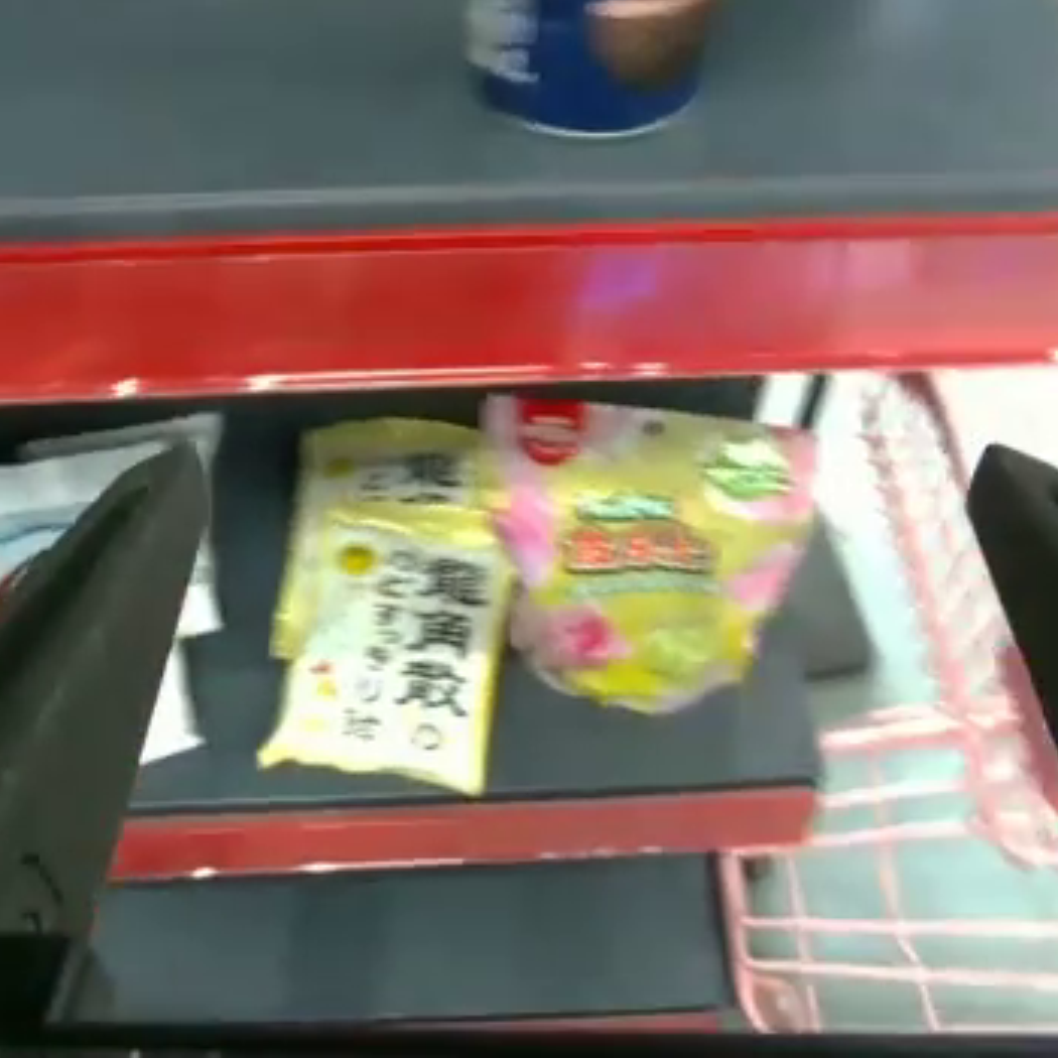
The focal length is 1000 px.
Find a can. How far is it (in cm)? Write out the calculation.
Location: (587, 34)
Edge pixels: (470, 52), (702, 52)
Size in pixels = 702 - 470 = 232 px
Real size ≈ 6.0 cm
Distance from the camera = focal length · real size / size in pixels = 1000 · 6.0 / 232 = 25.9 cm
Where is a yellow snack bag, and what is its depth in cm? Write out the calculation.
Location: (648, 500)
Edge pixels: (506, 547), (789, 573)
Size in pixels = √((789 - 506)² + (573 - 547)²) = 284 px
Real size ≈ 15.1 cm
Distance from the camera = focal length · real size / size in pixels = 1000 · 15.1 / 284 = 53.2 cm
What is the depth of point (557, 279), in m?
0.252
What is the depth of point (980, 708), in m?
0.461
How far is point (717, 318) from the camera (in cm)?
25.8
